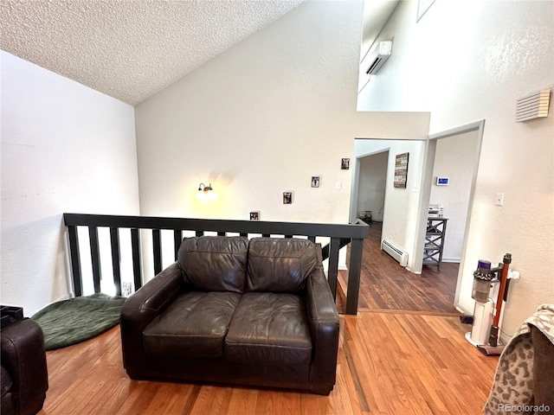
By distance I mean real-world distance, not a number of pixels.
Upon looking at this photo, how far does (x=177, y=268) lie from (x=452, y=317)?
8.62 feet

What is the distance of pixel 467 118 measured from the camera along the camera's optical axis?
2578 mm

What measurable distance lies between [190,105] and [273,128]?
1230 mm

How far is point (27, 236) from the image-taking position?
2.06 m

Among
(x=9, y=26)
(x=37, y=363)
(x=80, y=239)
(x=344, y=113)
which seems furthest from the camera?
(x=344, y=113)

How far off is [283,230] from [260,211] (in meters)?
1.44

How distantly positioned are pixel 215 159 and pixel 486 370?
3524 mm

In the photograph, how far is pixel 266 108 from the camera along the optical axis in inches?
134

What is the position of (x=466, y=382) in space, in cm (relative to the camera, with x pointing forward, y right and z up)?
(162, 126, -117)

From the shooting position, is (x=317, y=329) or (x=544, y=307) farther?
(x=317, y=329)

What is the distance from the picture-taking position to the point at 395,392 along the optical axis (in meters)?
1.52

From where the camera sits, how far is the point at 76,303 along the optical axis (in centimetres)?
237

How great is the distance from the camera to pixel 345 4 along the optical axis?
125 inches

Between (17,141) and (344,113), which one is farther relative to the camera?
(344,113)

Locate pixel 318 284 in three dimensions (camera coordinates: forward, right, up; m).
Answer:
(1.74, 0.29, -0.56)

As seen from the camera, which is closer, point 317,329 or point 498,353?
point 317,329

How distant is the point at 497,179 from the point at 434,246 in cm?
194

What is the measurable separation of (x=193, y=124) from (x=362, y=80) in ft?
18.1

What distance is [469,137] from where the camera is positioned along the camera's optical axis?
3.74m

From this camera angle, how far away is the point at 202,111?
3.44 metres

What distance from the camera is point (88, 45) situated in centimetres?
211

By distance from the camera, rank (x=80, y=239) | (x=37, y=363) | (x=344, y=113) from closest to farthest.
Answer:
(x=37, y=363) < (x=80, y=239) < (x=344, y=113)

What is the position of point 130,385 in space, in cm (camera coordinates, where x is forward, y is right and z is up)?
(154, -93, -113)
